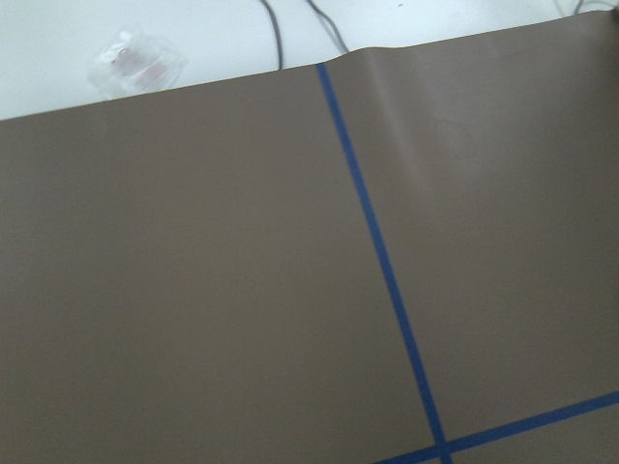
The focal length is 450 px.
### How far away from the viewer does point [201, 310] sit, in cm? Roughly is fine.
Around 41 cm

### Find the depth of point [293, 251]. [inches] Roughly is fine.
Around 17 in

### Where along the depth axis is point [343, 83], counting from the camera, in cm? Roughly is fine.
Around 48 cm

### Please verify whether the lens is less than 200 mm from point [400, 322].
No

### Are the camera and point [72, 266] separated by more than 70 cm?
No

